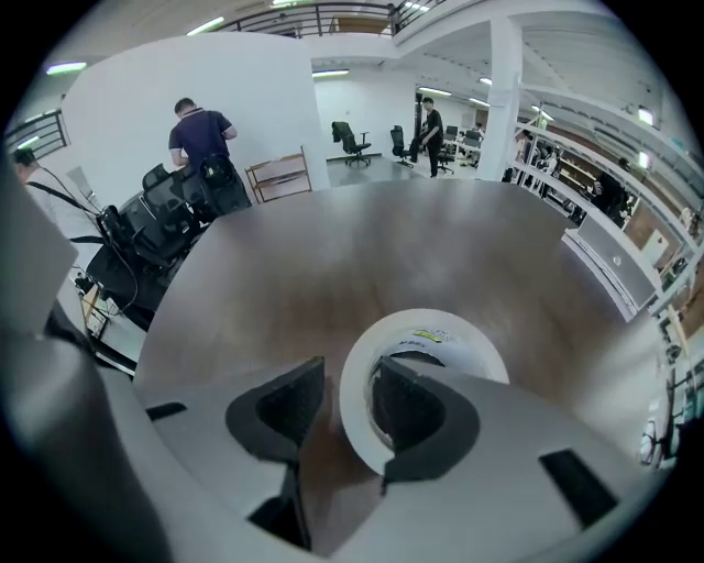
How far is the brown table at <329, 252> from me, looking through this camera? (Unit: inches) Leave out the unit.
9.8
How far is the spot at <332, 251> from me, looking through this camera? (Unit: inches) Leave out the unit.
9.9
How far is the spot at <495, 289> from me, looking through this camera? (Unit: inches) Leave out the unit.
7.1
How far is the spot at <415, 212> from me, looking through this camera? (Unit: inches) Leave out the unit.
12.4
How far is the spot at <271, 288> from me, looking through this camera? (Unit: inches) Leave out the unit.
8.3
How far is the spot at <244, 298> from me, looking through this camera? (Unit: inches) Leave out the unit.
7.9
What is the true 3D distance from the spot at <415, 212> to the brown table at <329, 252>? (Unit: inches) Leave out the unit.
7.9
